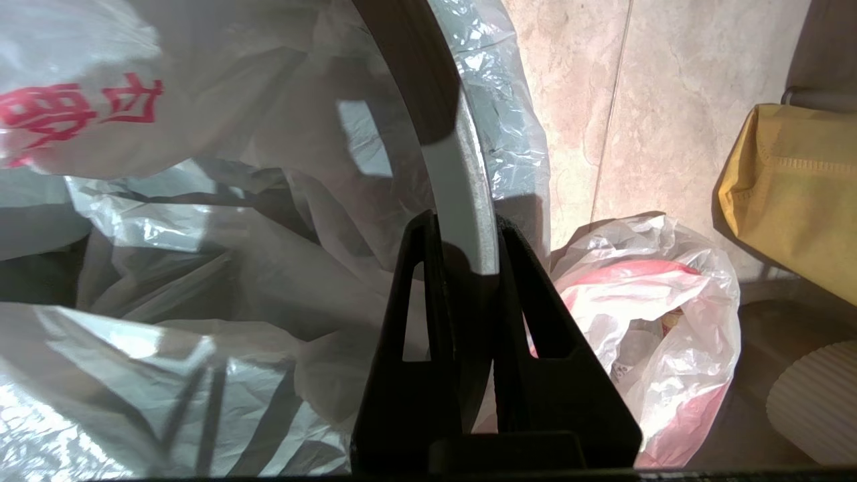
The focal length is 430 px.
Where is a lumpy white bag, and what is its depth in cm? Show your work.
Pixel: (643, 315)
Edge pixels: (617, 219), (712, 425)
Apparent span = √((712 − 617)² + (425 − 219)²) = 227 px
True span ≈ 21.4 cm
Distance = focal length × true span ÷ apparent span = 430 × 21.4 ÷ 227 = 40.5 cm
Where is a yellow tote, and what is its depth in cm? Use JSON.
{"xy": [790, 195], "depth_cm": 43.1}
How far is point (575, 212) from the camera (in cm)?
47.0
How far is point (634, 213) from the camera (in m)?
0.49
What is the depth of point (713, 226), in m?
0.52
